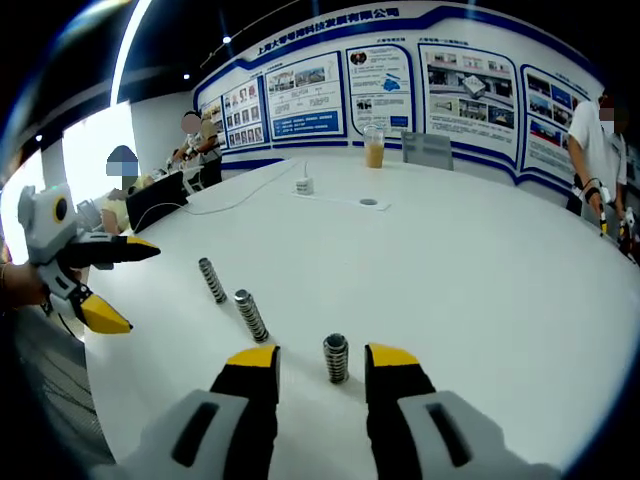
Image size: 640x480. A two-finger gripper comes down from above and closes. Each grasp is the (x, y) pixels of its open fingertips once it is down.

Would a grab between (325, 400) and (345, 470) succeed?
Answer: No

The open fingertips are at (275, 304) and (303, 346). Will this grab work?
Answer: No

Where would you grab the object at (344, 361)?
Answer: [[304, 347], [372, 380]]

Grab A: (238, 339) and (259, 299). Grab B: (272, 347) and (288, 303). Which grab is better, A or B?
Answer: A

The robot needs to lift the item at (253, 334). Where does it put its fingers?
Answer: [[236, 317], [269, 318]]

